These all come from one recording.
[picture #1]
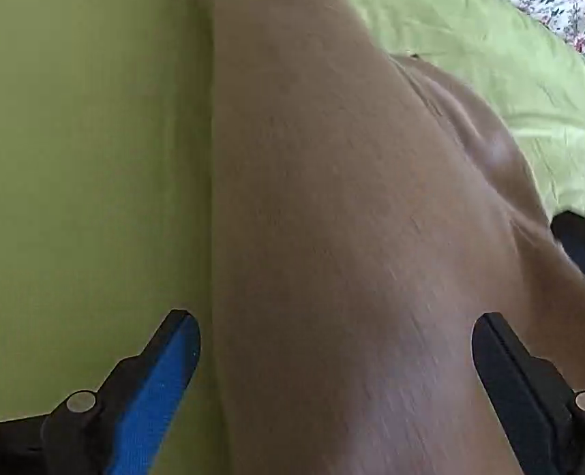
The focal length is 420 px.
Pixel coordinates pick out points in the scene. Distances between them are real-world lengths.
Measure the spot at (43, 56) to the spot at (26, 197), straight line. Close to 67 millimetres.
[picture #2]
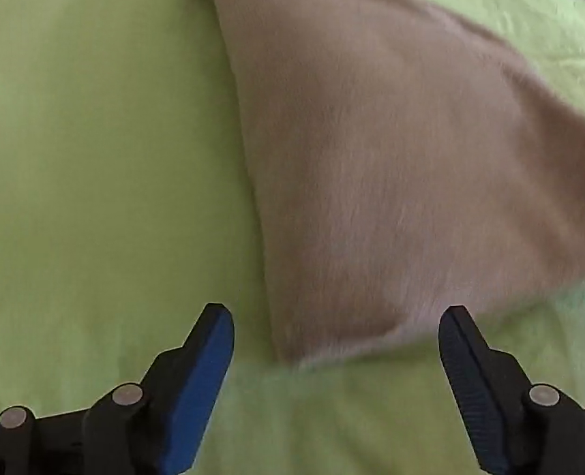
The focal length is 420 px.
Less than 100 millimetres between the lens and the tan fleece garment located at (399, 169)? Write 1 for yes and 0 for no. 0
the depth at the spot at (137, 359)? Depth: 139 millimetres.
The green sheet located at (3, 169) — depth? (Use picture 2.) That's 165 millimetres.
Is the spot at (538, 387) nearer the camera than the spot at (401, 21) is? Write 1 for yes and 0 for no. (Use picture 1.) 1
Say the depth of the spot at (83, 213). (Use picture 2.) Maybe 166 millimetres.
